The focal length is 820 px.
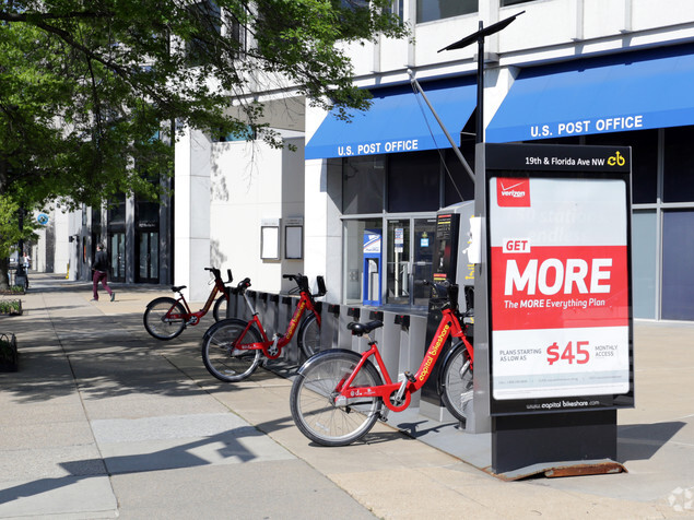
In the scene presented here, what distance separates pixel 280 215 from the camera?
24.6 m

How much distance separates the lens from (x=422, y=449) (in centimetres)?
650

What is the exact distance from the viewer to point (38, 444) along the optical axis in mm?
6467

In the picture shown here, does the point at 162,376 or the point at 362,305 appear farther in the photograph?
the point at 362,305

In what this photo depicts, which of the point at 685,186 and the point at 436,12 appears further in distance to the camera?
the point at 436,12

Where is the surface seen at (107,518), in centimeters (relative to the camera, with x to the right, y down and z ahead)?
(-135, 146, 465)

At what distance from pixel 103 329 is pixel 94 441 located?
31.4 ft

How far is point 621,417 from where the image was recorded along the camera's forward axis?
763 cm

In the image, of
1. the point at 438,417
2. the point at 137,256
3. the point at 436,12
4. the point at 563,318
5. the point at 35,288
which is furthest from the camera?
the point at 137,256

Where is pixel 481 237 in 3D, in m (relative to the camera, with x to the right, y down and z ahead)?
(0.92, -0.15, 5.63)

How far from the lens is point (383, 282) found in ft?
69.9

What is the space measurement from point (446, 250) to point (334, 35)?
328cm

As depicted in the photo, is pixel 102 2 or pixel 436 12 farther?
pixel 436 12

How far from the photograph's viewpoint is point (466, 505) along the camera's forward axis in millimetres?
4961

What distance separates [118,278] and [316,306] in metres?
36.0

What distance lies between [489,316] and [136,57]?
8376 mm

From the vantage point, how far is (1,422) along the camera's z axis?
7.28 metres

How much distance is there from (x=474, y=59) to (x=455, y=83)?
932 millimetres

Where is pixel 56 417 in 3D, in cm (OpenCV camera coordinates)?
(-265, 144, 750)

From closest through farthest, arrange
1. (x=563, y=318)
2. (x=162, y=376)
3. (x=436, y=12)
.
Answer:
1. (x=563, y=318)
2. (x=162, y=376)
3. (x=436, y=12)

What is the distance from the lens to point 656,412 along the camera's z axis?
777cm

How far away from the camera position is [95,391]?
8.93 metres

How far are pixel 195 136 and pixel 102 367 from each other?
1405 cm
